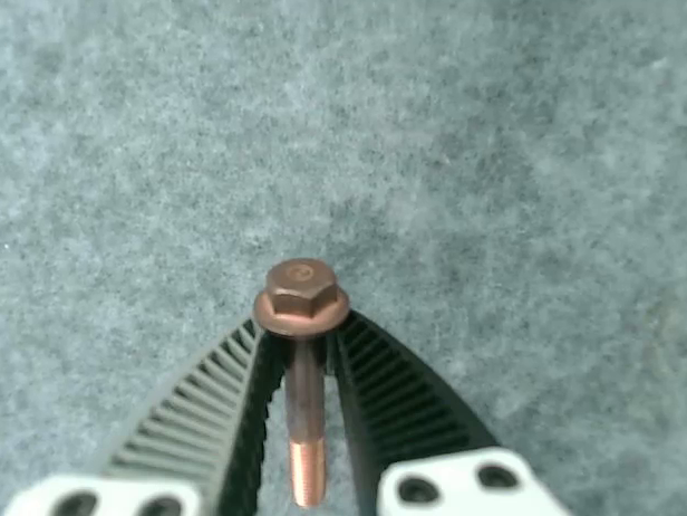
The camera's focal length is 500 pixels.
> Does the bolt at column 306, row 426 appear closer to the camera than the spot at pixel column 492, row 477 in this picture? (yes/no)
no
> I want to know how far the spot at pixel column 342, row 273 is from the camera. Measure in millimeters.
approximately 131mm
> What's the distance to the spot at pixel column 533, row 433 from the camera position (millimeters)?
approximately 133mm
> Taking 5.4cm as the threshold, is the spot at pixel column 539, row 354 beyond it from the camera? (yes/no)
yes
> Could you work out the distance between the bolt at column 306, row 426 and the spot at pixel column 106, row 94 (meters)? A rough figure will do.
approximately 0.10m
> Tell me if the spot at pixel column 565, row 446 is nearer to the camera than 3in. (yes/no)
no
